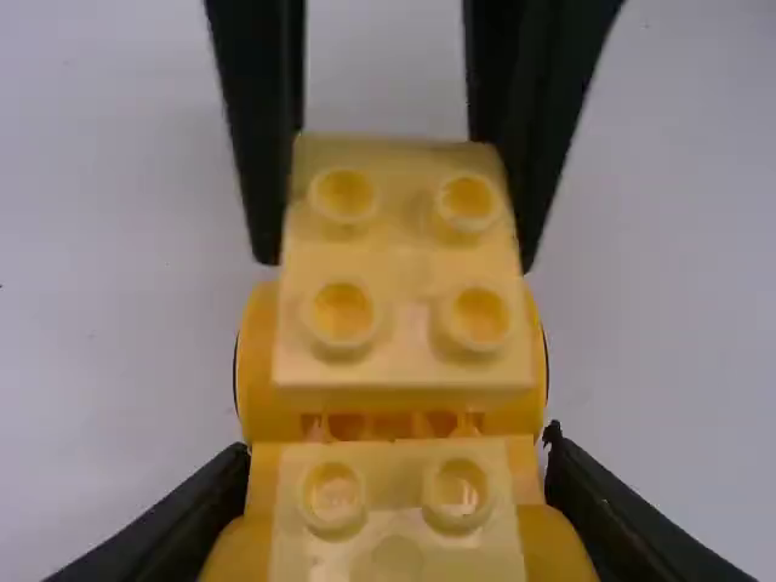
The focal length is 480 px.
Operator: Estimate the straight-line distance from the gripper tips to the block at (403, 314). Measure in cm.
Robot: 4.7 centimetres
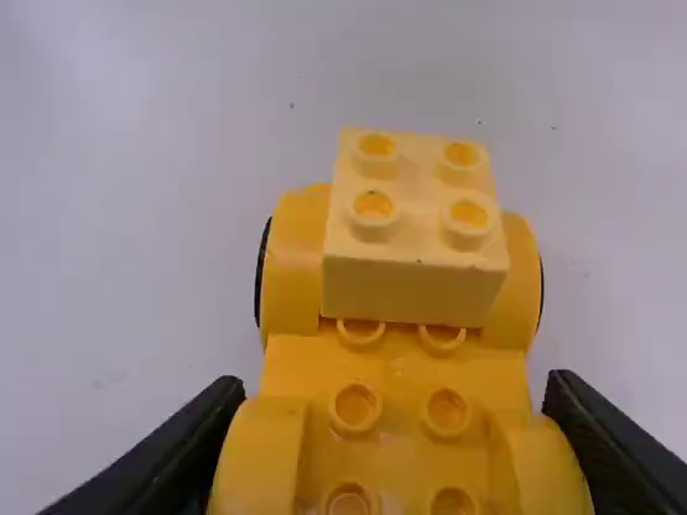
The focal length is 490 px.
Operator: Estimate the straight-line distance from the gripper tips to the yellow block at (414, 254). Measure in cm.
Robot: 3.2 centimetres
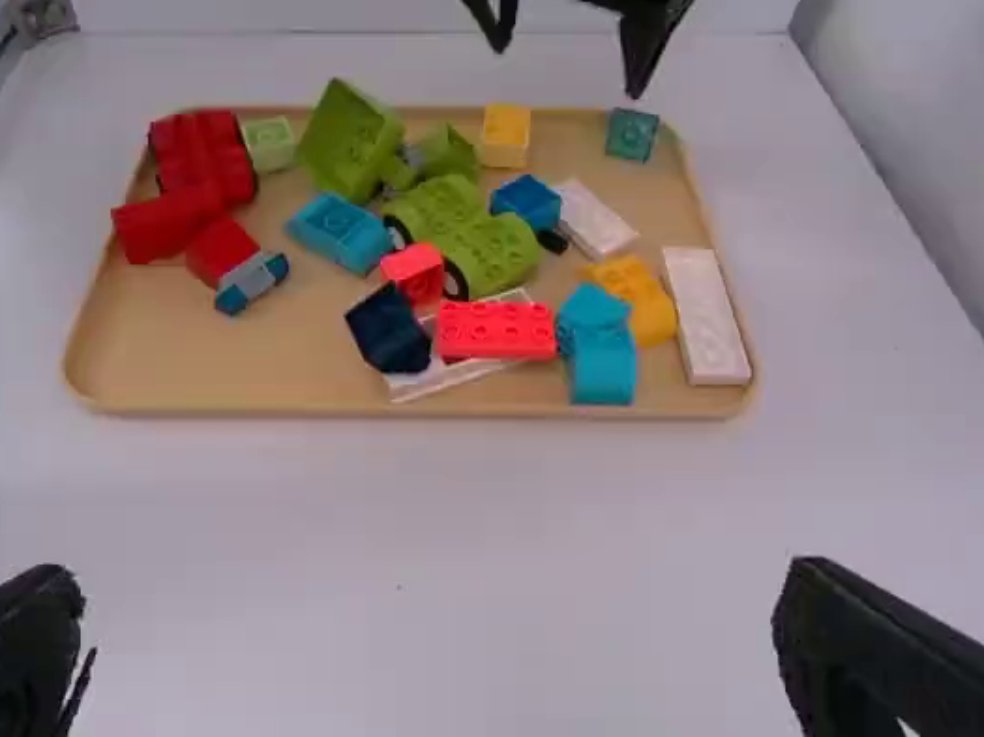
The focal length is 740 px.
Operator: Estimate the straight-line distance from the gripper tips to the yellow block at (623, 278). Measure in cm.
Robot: 35.8 centimetres
